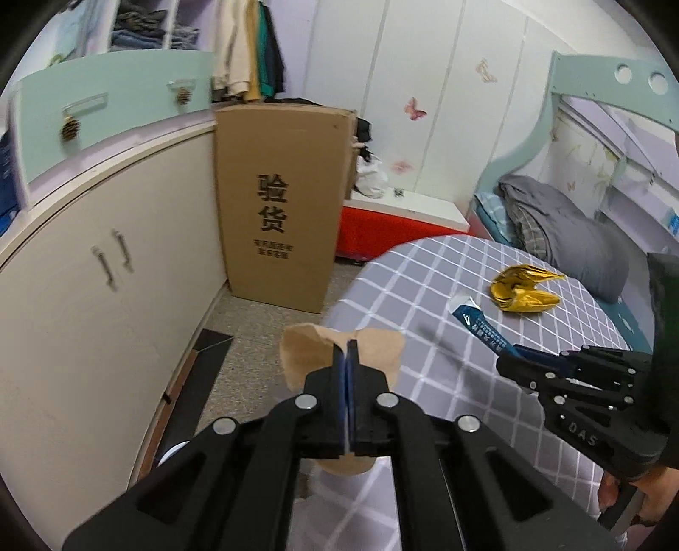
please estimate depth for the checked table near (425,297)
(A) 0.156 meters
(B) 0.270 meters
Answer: (B)
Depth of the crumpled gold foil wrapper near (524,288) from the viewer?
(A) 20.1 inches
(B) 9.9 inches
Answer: (B)
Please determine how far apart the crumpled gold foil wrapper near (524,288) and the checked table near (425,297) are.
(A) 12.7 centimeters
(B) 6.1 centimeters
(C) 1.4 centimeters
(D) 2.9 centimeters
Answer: (A)
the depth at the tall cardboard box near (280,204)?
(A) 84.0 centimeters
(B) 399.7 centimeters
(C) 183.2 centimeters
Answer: (A)
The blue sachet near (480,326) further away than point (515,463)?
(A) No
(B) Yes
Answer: (B)
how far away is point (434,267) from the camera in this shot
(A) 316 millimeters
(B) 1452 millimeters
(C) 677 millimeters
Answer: (A)
